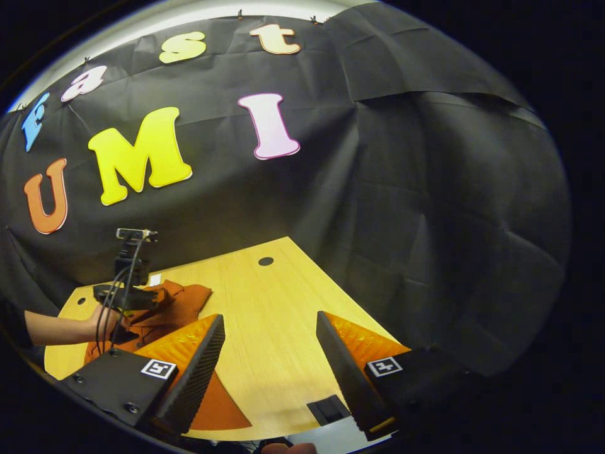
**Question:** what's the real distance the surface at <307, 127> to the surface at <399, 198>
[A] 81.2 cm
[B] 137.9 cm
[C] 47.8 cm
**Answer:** C

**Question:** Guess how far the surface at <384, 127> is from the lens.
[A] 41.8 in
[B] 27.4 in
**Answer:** B

